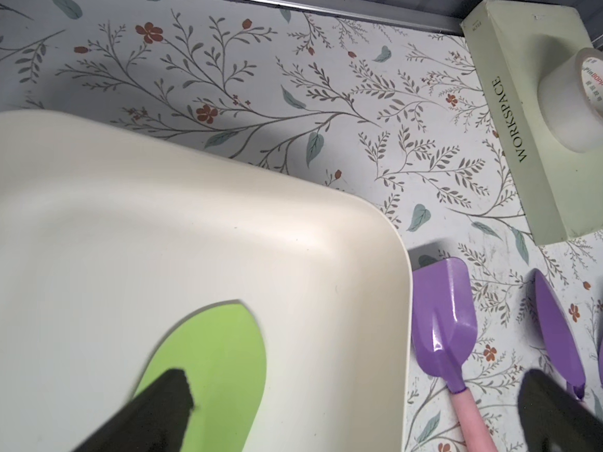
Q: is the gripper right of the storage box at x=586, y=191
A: no
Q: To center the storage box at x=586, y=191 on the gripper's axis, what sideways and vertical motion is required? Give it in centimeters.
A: 26.0 centimeters right, 9.1 centimeters down
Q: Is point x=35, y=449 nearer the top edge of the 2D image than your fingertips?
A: no
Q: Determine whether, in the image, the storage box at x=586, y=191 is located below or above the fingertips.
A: above
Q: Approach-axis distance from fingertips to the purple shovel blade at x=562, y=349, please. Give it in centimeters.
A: 16.8 centimeters
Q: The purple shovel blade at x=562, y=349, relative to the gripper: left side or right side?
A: right
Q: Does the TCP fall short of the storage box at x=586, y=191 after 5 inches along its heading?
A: yes
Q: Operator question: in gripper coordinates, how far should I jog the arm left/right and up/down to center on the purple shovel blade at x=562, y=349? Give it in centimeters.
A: 20.0 centimeters right, 19.0 centimeters down
